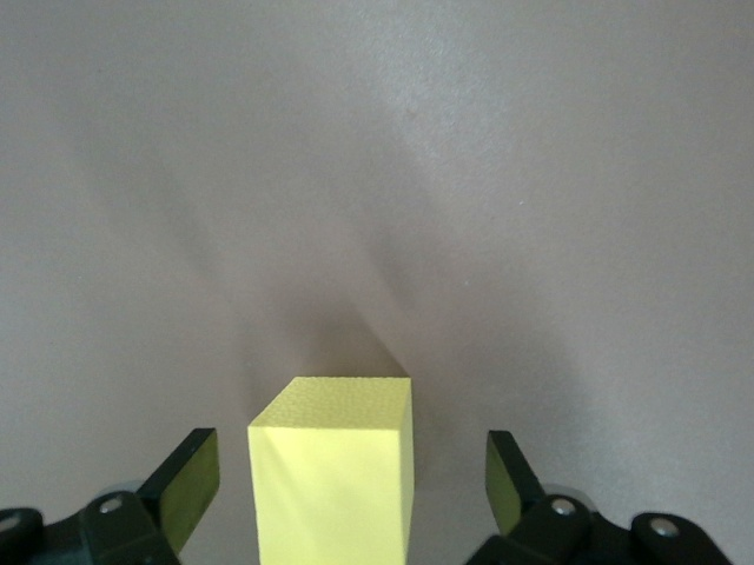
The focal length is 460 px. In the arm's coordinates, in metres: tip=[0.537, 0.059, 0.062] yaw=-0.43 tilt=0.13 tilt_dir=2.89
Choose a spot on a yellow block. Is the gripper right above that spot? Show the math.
Yellow block: at (331, 444)
Spot straight below the gripper: (356, 449)
Gap right in the picture ≈ -0.010 m
Gap up in the picture ≈ 0.002 m
Picture right, in the arm's axes = (cos(yaw), sin(yaw)) = (cos(-0.43), sin(-0.43)) = (0.909, -0.417)
Picture up, in the arm's axes = (-sin(yaw), cos(yaw)) = (0.417, 0.909)
Move = gap right · picture right + gap up · picture up = -0.010 · (0.909, -0.417) + 0.002 · (0.417, 0.909) = (-0.008, 0.006) m
New position = tip + move = (0.537, 0.059) + (-0.008, 0.006) = (0.529, 0.065) m
Length of the move = √((-0.008)² + 0.006²) = 0.010 m
Lined up (within 0.02 m)? 0.010 < 0.02, so yes
